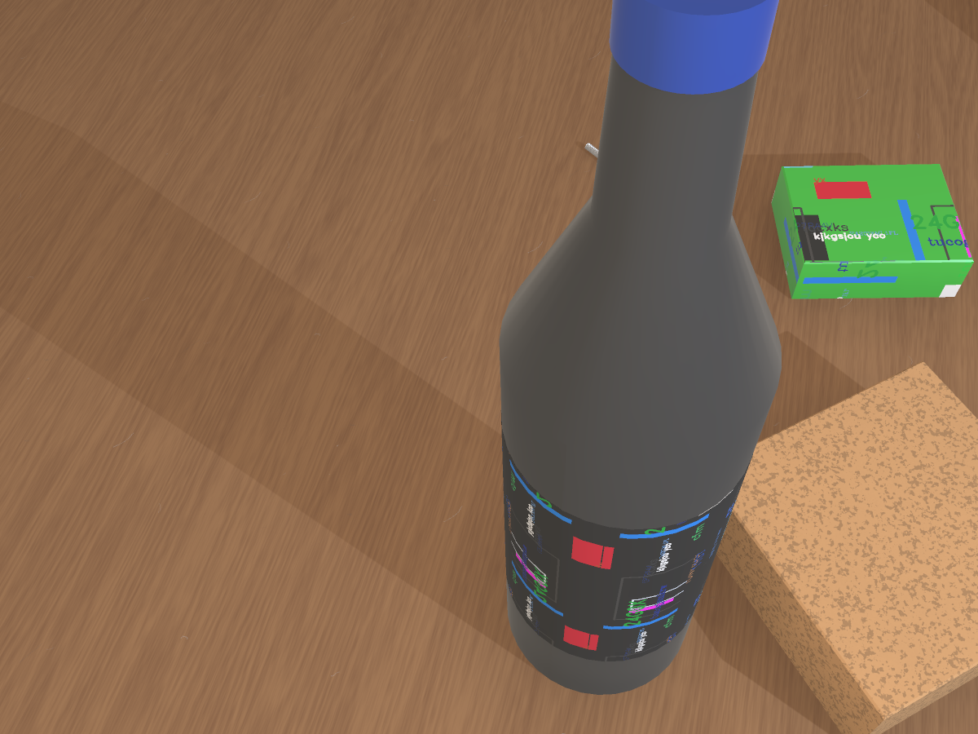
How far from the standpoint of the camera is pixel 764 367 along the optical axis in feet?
0.847

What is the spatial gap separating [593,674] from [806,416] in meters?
0.170

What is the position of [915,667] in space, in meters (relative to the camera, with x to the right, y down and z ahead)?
(0.154, 0.108, 0.368)

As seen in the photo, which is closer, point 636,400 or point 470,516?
point 636,400

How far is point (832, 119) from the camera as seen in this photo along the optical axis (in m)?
0.594

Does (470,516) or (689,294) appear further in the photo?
(470,516)

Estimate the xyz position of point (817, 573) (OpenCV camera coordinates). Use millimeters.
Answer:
(125, 79, 390)

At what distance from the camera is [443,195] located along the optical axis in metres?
0.567

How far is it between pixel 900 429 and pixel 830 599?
3.38 inches

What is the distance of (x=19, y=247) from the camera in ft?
1.814

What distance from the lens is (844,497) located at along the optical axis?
0.408m

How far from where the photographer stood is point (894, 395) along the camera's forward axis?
1.426 ft

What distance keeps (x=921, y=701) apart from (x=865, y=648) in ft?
0.096

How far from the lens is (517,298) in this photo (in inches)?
10.85

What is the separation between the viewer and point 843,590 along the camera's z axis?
0.385 metres

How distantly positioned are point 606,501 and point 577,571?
0.050m

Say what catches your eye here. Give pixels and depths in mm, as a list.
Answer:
- box (870, 232): 505 mm
